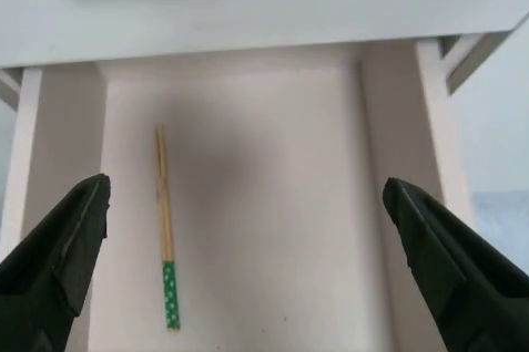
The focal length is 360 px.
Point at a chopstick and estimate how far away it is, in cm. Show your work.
Pixel: (161, 157)
Edge pixels: (158, 125), (173, 330)
Apparent size = √((173 - 158)² + (330 - 125)²) = 206 px
True size ≈ 23.5 cm
Depth = focal length × true size / apparent size = 360 × 23.5 / 206 = 41.1 cm
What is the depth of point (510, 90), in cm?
33.0
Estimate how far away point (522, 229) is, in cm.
71.4
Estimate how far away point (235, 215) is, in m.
0.407
